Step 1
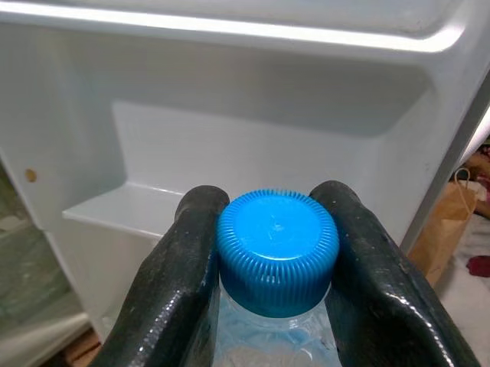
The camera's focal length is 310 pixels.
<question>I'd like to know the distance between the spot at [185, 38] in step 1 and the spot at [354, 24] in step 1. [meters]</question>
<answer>About 0.11 m, straight-line.</answer>
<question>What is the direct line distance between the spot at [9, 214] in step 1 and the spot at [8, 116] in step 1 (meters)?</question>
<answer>I get 0.30 m.</answer>
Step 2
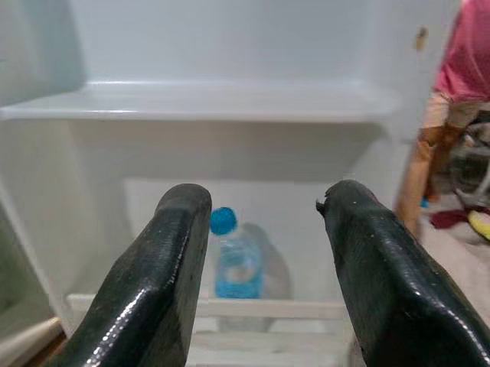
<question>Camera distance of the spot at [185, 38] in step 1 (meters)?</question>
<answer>Around 0.20 m.</answer>
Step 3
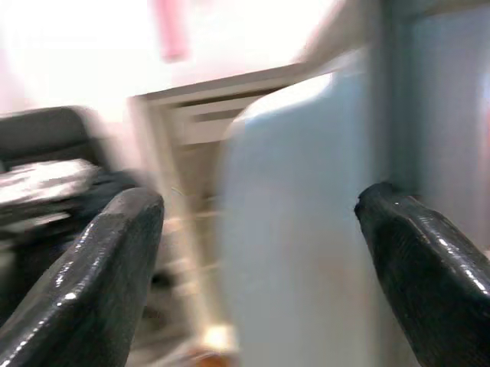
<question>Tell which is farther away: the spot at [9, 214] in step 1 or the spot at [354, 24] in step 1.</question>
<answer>Probably the spot at [9, 214] in step 1.</answer>
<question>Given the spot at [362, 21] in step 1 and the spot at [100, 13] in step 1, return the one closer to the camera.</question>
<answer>The spot at [362, 21] in step 1 is nearer.</answer>
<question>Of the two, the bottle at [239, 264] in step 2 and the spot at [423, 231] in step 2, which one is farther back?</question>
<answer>That would be the spot at [423, 231] in step 2.</answer>
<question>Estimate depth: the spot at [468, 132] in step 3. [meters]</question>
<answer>Around 0.09 m.</answer>
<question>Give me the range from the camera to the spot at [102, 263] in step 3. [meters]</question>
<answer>Somewhere near 0.06 m.</answer>
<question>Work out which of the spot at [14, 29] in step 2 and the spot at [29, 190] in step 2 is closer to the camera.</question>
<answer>The spot at [14, 29] in step 2 is closest.</answer>
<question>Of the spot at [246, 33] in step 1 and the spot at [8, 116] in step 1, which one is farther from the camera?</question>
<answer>The spot at [8, 116] in step 1 is deeper.</answer>
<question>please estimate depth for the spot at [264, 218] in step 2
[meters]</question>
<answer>Somewhere near 0.33 m.</answer>
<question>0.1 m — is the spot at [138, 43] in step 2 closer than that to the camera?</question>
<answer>no</answer>
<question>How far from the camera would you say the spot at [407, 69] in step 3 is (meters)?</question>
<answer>I'd estimate 0.08 m.</answer>
